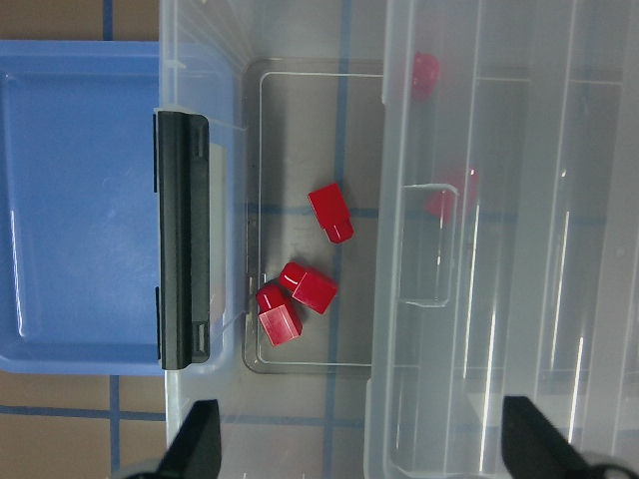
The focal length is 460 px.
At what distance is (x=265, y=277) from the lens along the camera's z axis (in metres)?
0.46

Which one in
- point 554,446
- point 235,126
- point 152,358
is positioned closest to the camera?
point 554,446

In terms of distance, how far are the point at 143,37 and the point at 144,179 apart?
0.14 meters

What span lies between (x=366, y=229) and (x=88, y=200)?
283 millimetres

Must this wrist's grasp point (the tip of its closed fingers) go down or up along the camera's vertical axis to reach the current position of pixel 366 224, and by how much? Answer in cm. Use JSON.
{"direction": "up", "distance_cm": 7.3}

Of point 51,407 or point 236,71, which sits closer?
point 236,71

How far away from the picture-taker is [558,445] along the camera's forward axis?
114 mm

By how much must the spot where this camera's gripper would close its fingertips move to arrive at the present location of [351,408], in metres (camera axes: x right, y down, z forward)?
(0.017, 0.118, 0.319)

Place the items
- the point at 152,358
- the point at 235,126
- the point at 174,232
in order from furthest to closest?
1. the point at 152,358
2. the point at 235,126
3. the point at 174,232

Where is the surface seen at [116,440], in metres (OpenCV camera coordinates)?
(-0.228, 0.222, 0.505)

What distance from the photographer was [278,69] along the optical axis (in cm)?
43.2

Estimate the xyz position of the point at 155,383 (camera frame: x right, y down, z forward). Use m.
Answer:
(-0.181, 0.156, 0.495)

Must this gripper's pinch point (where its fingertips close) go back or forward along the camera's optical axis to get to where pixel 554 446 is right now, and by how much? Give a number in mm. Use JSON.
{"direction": "back", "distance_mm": 46}

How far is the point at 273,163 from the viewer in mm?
446

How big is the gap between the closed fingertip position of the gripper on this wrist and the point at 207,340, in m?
0.15

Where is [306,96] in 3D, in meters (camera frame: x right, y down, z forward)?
(-0.017, -0.135, 0.438)

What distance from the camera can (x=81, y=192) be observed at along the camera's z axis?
46.7 centimetres

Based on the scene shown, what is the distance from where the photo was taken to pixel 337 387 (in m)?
0.47

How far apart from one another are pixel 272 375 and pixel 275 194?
0.19 m

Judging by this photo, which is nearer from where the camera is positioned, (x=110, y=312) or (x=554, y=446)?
(x=554, y=446)

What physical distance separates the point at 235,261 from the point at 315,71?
0.19 m

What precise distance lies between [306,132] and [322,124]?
1.8 centimetres

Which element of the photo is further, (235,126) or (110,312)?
(110,312)

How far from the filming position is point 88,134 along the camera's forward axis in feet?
1.51

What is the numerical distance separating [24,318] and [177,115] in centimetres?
37.1

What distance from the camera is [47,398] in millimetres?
500

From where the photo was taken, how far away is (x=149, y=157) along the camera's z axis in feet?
1.52
